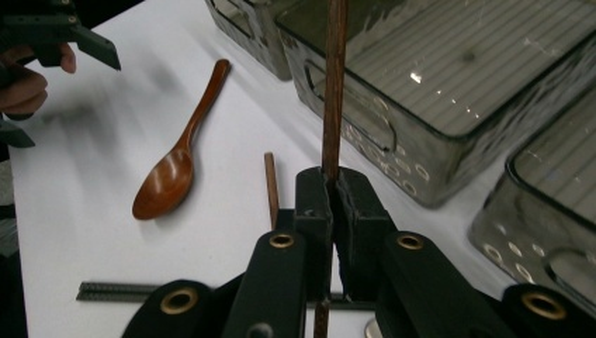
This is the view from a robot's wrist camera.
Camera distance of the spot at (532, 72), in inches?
9.1 in

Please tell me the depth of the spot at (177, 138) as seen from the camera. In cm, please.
28.0 cm

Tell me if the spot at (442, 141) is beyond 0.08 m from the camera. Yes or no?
yes

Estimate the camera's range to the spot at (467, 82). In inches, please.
9.4 in

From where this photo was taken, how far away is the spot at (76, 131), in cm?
32.1 cm

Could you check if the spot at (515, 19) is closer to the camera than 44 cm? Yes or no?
yes

